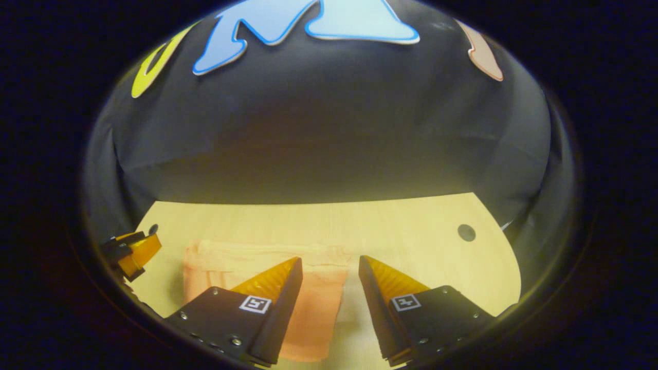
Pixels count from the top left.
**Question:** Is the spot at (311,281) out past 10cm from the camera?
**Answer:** Yes

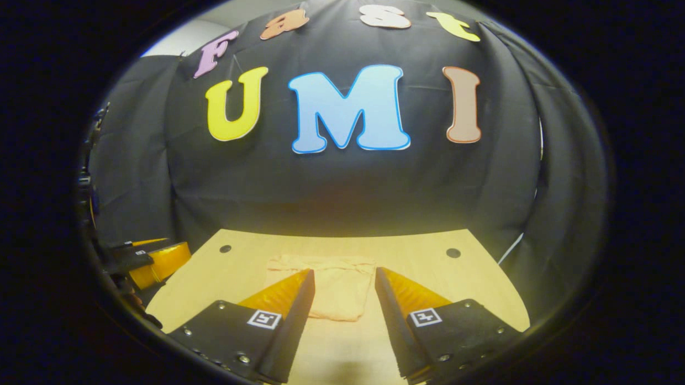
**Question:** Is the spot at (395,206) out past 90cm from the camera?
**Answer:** No

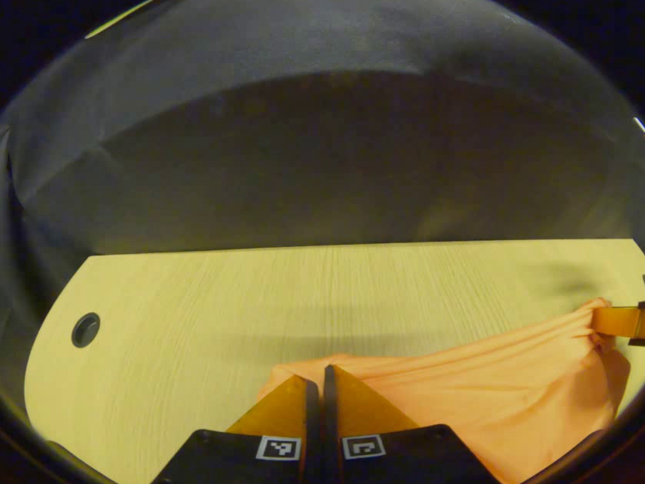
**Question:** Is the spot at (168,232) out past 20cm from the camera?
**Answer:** Yes

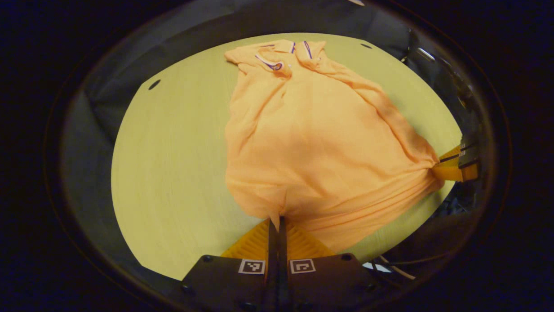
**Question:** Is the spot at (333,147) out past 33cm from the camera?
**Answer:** No

